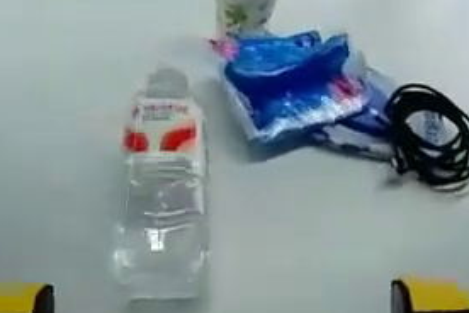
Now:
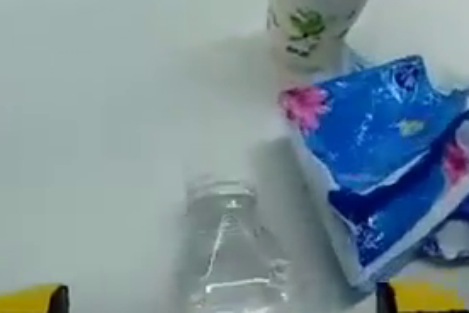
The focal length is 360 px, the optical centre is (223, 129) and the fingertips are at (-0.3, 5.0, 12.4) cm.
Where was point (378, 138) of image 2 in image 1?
[271, 60]
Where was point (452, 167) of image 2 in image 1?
[340, 91]
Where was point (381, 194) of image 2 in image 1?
[269, 84]
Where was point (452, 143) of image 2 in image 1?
[339, 76]
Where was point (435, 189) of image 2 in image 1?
[323, 100]
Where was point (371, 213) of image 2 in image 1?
[264, 100]
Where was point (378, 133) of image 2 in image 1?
[272, 58]
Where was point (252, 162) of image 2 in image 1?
[194, 88]
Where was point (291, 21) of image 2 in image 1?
[225, 14]
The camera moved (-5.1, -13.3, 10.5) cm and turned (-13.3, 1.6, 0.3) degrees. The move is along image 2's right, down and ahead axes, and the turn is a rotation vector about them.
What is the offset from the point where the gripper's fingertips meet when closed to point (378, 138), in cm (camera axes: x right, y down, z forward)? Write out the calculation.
Same point in image 1: (271, 60)
Lens distortion: noticeable, but triangulation still works here
Corrected for the turn = (271, 60) rotated by (13.3, -1.6, -0.3) degrees = (263, -32)
Parallax in y = -32 − 138 = -170 px
Pixels from centre = -32 − 129 = -161 px
Depth = (focal length × move down − pixels from centre × move ahead) ÷ parallax = (360 × (-13.3) − (-161) × 10.5) ÷ (-170) = (-4788 − (-1690.5)) ÷ (-170) = -3097.5 ÷ (-170) = 18.2 cm
Right of the camera ≈ 8.4 cm
Down from the camera ≈ 0.5 cm
Offset = (right, down, depth) − fingertips = (8.4, 0.5, 18.2) − (-0.3, 5.0, 12.4) = (8.7, -4.5, 5.8) cm
Between the fingers? no
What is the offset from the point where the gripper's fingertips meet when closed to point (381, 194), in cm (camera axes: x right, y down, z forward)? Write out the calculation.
Same point in image 1: (269, 84)
Lens distortion: noticeable, but triangulation still works here
Corrected for the turn = (269, 84) rotated by (13.3, -1.6, -0.3) degrees = (261, -5)
Parallax in y = -5 − 194 = -199 px
Pixels from centre = -5 − 129 = -134 px
Depth = (focal length × move down − pixels from centre × move ahead) ÷ parallax = (360 × (-13.3) − (-134) × 10.5) ÷ (-199) = (-4788 − (-1407)) ÷ (-199) = -3381 ÷ (-199) = 17.0 cm
Right of the camera ≈ 8.1 cm
Down from the camera ≈ 3.3 cm
Offset = (right, down, depth) − fingertips = (8.1, 3.3, 17.0) − (-0.3, 5.0, 12.4) = (8.4, -1.7, 4.6) cm
Between the fingers? no
